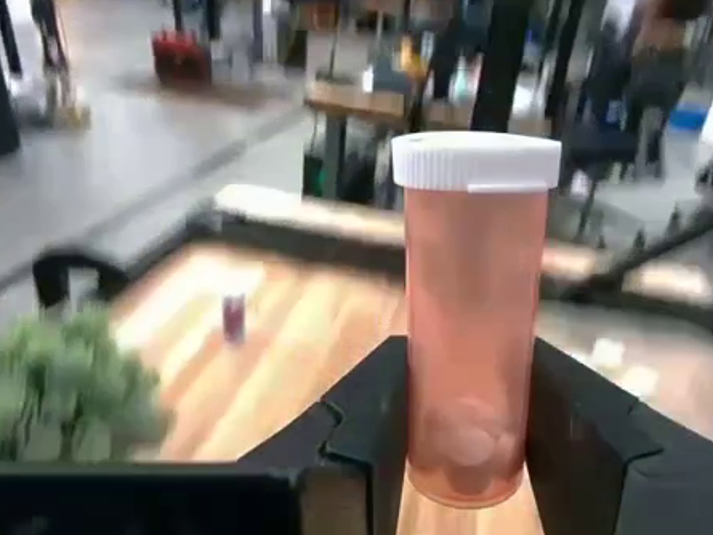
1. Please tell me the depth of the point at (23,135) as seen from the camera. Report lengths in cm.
354.5 centimeters
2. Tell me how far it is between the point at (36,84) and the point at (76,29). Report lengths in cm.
225.2 centimeters
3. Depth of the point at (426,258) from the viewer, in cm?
8.3 centimeters
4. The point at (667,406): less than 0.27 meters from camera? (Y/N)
N
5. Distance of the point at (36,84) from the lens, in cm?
373.1 centimeters
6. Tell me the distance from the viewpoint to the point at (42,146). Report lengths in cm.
338.9 centimeters
